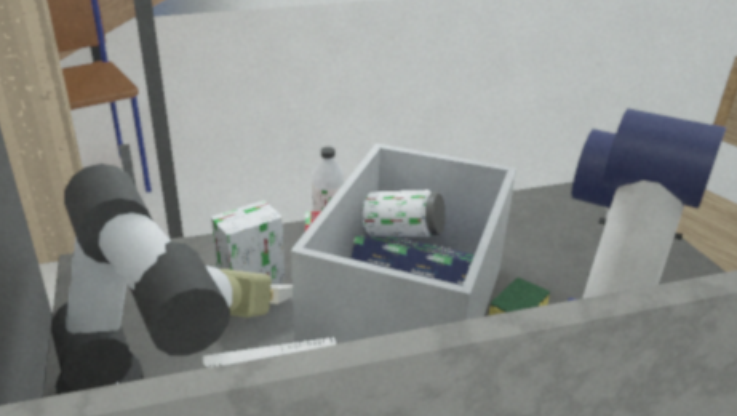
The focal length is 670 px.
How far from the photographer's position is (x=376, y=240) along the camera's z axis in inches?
45.90

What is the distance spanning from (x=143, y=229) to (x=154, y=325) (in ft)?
0.454

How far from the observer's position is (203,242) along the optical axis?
53.75 inches

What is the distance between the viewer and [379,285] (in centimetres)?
94.7

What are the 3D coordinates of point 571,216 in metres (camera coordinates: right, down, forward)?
(0.435, 0.021, 1.500)

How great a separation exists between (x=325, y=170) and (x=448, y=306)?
501 mm

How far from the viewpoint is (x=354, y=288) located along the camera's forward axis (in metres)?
0.966

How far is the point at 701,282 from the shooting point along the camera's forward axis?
46.7 centimetres

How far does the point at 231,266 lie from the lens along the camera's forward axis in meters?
1.133

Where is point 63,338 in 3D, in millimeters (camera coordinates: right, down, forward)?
(-431, 184, 917)

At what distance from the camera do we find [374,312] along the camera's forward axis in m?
0.975

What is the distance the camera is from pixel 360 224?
4.089 ft

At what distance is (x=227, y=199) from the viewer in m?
2.783

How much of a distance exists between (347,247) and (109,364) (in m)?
0.451

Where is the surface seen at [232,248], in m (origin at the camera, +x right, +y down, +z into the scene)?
(-0.230, 0.070, 1.118)
